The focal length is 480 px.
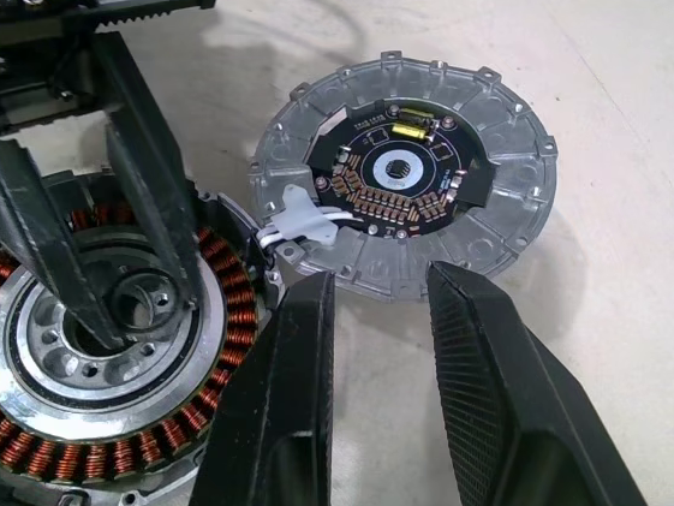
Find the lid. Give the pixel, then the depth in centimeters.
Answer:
(506, 185), 13.9 centimeters

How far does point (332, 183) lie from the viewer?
0.144 metres

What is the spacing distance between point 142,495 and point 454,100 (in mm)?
139

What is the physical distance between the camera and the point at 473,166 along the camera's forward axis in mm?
144

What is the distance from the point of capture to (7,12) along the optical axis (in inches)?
3.94

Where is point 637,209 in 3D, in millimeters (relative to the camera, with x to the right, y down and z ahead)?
(125, -18, 196)

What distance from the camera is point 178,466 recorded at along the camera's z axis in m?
0.118

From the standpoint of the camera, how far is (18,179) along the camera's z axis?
0.102m

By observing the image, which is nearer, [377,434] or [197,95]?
[377,434]

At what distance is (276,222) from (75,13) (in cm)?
7.0

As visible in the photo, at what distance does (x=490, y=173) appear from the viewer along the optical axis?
0.142 metres

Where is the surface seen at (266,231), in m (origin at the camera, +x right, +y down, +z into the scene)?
(-0.020, -0.006, 0.135)

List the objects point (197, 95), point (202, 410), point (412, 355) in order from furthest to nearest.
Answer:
point (197, 95)
point (412, 355)
point (202, 410)

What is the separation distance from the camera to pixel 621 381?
6.19 inches

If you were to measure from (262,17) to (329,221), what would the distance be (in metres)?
0.144

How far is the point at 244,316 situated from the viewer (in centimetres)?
13.3

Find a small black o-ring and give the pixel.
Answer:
[138, 299]

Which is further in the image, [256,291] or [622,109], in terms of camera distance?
[622,109]

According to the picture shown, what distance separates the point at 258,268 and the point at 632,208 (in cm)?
15.9
